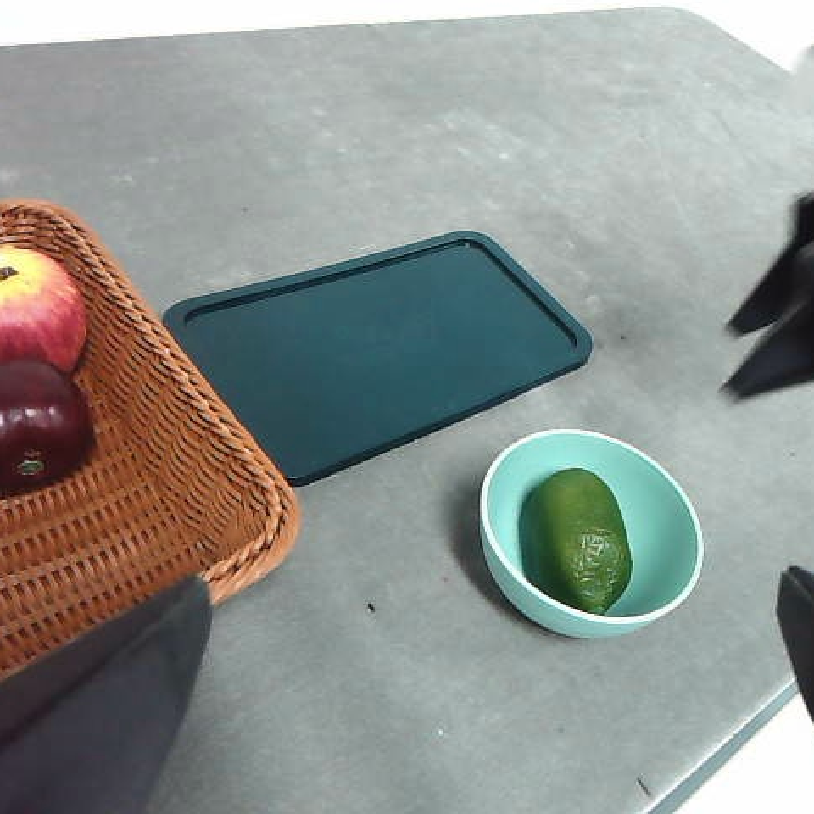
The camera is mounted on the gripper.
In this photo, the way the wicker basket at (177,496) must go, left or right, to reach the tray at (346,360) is right.
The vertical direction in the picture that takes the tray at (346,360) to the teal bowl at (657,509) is down.
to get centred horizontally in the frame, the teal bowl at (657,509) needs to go left.
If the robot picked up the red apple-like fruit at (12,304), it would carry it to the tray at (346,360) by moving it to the right in the frame.
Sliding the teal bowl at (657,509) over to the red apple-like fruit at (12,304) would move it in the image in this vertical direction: up.
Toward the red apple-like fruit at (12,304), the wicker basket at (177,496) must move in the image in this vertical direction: up.
